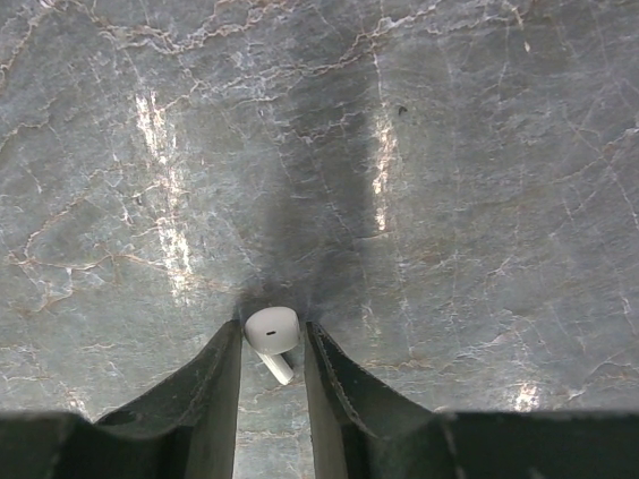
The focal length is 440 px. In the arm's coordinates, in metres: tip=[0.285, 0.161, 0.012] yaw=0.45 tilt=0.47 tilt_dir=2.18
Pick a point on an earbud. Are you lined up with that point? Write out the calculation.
Earbud: pixel (272, 328)
Where the gripper would land: (273, 332)
Gap right in the image ≈ 0.001 m
Gap up in the image ≈ 0.004 m
Image right, in the arm's axes = (cos(yaw), sin(yaw)) = (cos(0.45), sin(0.45)) = (0.900, 0.435)
Image up, in the arm's axes = (-sin(yaw), cos(yaw)) = (-0.435, 0.900)
Move = gap right · image right + gap up · image up = 0.001 · (0.900, 0.435) + 0.004 · (-0.435, 0.900) = (-0.001, 0.004) m
New position = tip + move = (0.285, 0.161) + (-0.001, 0.004) = (0.284, 0.165) m
Length of the move = √((-0.001)² + 0.004²) = 0.004 m
Lined up (within 0.02 m)? 0.004 < 0.02, so yes
